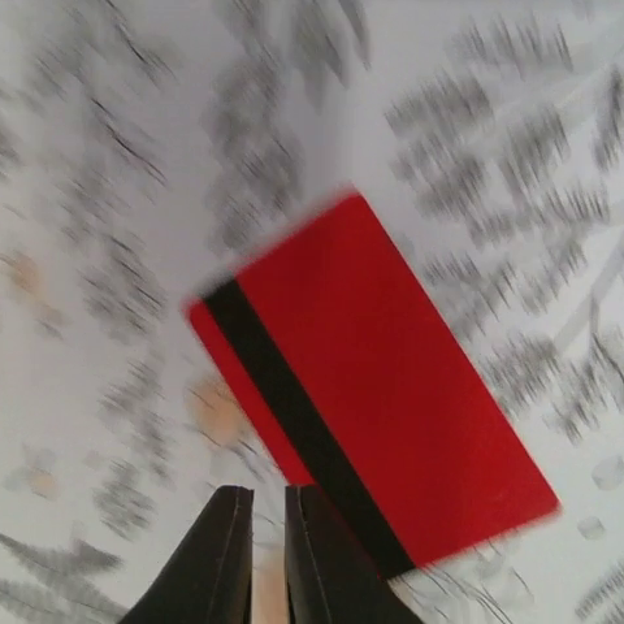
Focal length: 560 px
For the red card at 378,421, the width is 5 cm.
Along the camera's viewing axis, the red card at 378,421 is 13 cm out.
